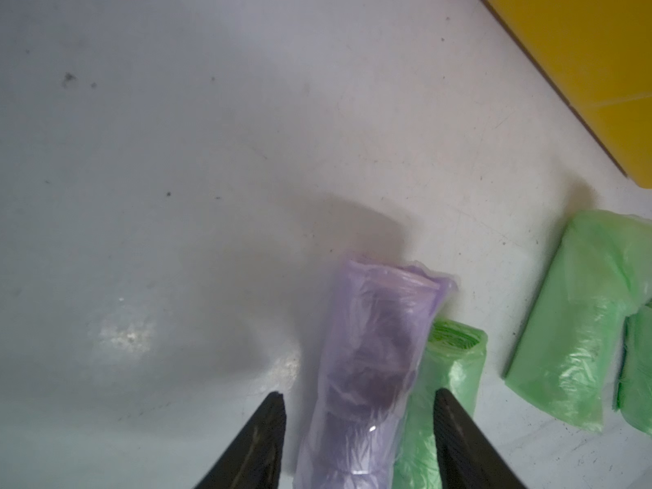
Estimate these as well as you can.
pixel (621, 17) distance to camera - 88mm
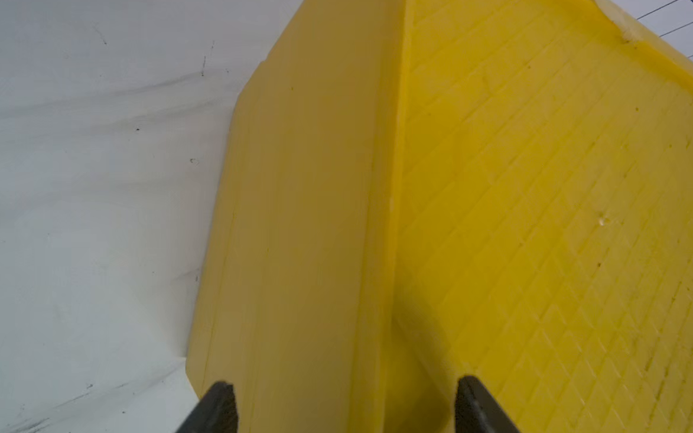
pixel (346, 422) distance to camera - 97mm
